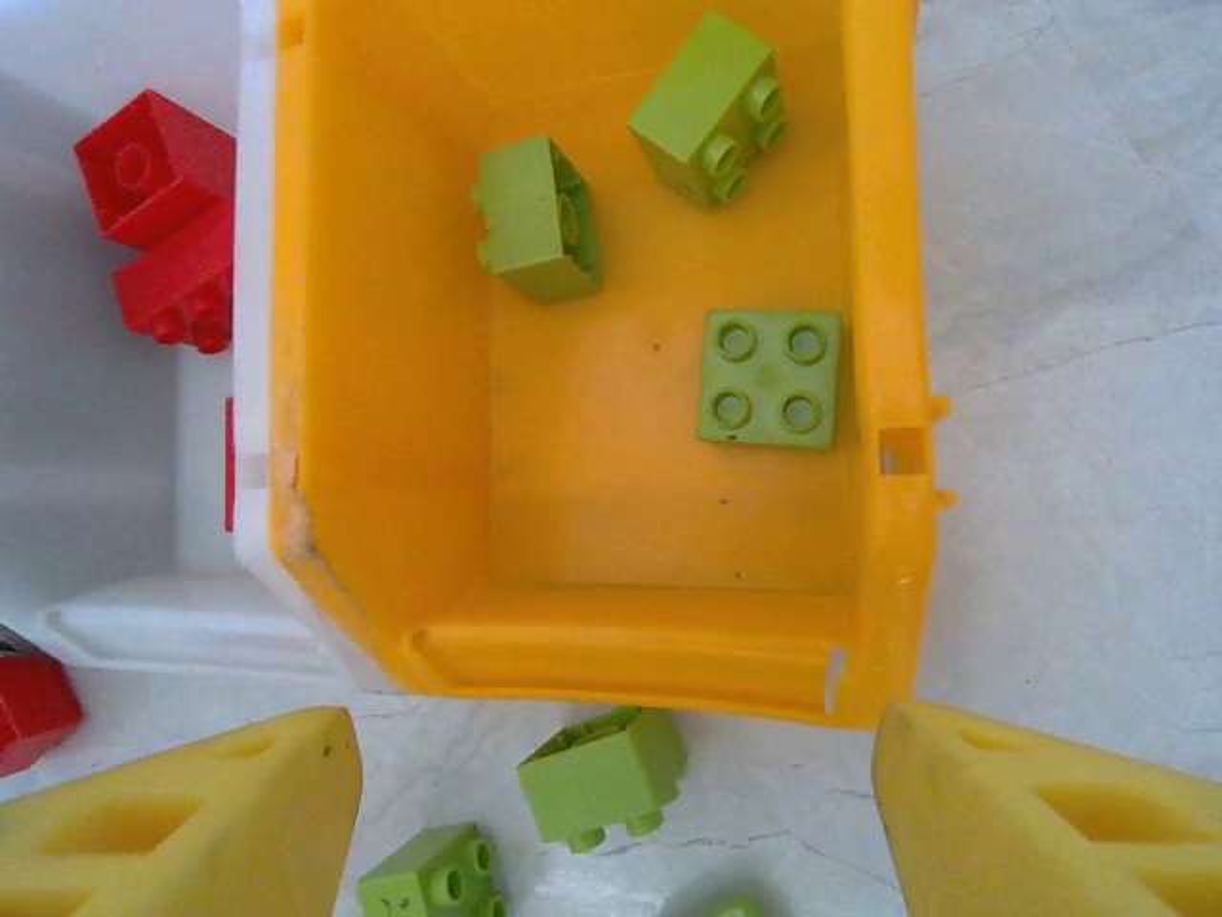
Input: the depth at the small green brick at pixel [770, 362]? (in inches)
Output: About 6.8 inches
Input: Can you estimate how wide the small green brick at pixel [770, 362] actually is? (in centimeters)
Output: About 3.0 centimeters
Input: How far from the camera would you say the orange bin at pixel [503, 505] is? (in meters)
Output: About 0.214 meters
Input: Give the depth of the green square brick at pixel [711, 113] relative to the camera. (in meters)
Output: About 0.170 meters
